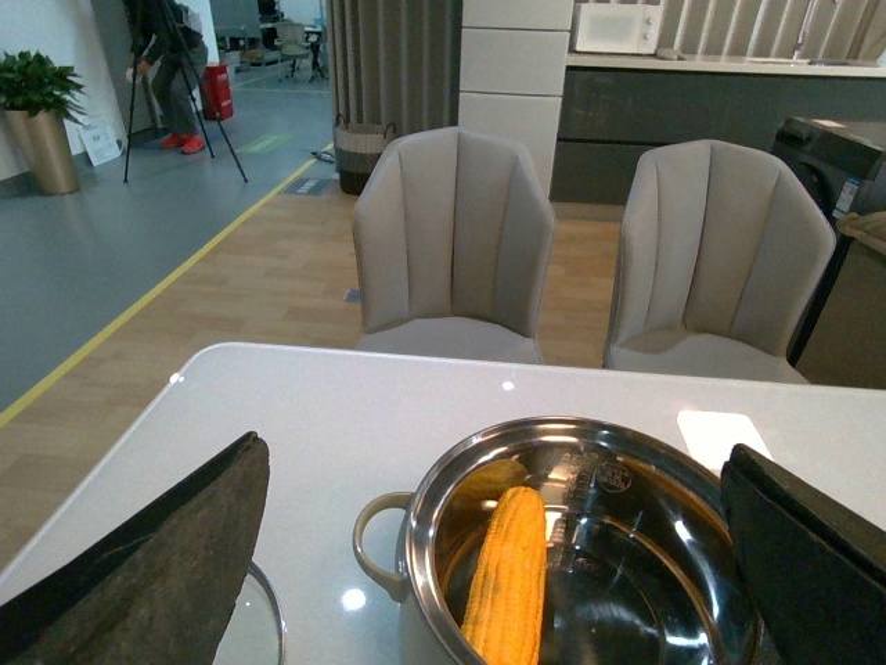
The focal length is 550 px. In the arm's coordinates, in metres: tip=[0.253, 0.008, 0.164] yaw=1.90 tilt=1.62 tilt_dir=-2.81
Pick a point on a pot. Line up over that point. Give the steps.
Pot: pixel (416, 629)
Where the gripper would land: below the image
Offset right in the image ~ -0.017 m
Offset up in the image ~ 0.133 m
Image right, in the arm's axes = (cos(yaw), sin(yaw)) = (cos(1.90), sin(1.90)) = (-0.323, 0.946)
Image up, in the arm's axes = (-sin(yaw), cos(yaw)) = (-0.946, -0.323)
Move = offset right * image right + offset up * image up = -0.017 * (-0.323, 0.946) + 0.133 * (-0.946, -0.323) = (-0.120, -0.059) m
New position = tip + move = (0.253, 0.008) + (-0.120, -0.059) = (0.133, -0.051) m
Distance to move = sqrt((-0.120)**2 + (-0.059)**2) = 0.134 m
Lined up before the move (within 0.02 m)? 0.134 >= 0.02, so no
